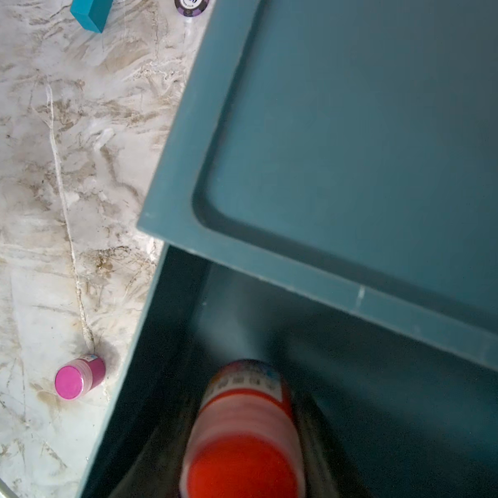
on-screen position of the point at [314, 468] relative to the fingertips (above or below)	below
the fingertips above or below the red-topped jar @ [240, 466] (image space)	above
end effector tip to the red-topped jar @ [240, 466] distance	3.0cm
